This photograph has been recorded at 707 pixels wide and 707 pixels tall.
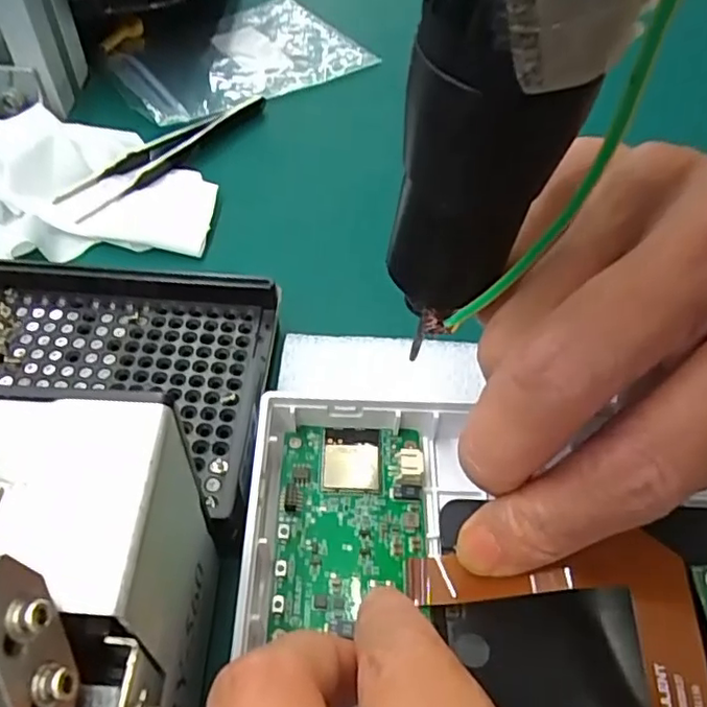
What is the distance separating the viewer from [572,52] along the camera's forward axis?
0.099 metres

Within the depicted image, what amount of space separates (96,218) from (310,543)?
174mm

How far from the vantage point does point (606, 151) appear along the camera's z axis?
0.114 meters

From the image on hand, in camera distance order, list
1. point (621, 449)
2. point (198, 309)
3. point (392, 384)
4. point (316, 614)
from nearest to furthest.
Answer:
point (621, 449), point (316, 614), point (392, 384), point (198, 309)

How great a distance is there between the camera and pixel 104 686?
0.292 feet

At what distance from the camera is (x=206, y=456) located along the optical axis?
7.12 inches

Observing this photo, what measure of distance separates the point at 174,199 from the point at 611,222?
19.8 centimetres

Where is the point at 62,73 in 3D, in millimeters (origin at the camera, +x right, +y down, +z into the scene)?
(-138, -131, 303)

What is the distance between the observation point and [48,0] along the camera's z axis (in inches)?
11.40

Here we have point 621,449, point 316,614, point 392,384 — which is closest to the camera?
point 621,449

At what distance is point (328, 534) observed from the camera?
6.53 inches

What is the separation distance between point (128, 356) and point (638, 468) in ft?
0.500

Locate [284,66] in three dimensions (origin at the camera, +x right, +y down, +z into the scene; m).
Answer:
(-0.039, -0.158, 0.364)

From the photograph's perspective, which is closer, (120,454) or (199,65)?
(120,454)

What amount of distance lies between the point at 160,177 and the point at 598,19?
226 millimetres

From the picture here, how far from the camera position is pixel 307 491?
173 millimetres

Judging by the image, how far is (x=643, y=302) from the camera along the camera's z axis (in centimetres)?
11.8

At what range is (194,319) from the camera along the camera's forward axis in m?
0.216

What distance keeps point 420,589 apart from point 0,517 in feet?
0.329

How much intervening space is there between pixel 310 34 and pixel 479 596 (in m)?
0.338

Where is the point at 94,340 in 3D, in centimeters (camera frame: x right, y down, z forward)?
(-8.6, -0.4, 20.7)

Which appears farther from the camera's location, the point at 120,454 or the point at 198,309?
the point at 198,309

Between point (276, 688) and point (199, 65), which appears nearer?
point (276, 688)
